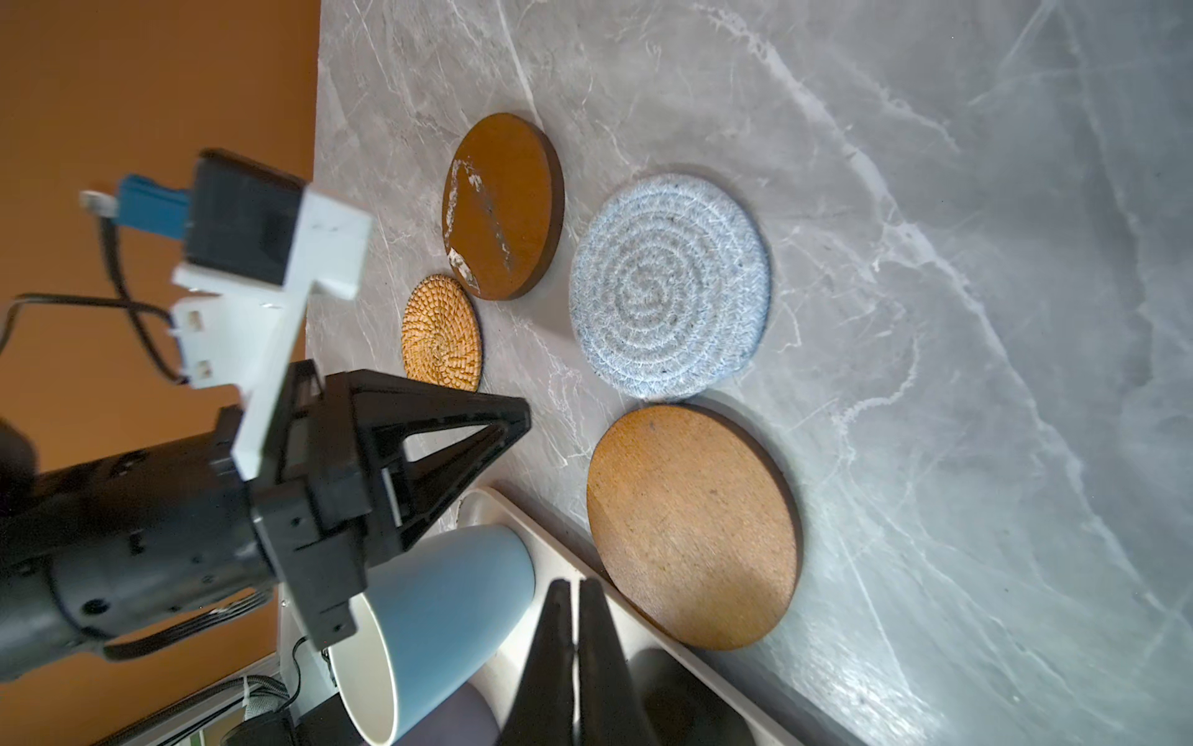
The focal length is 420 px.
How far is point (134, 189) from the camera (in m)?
0.115
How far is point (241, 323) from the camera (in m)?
0.133
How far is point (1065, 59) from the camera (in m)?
0.124
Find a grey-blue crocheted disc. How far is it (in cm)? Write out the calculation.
Pixel: (668, 301)
Edge pixels: (620, 191), (715, 382)
Apparent size = √((715 − 620)² + (382 − 191)²) = 213 px
Real size ≈ 10.1 cm
Distance = focal length × real size ÷ apparent size = 420 × 10.1 ÷ 213 = 19.9 cm
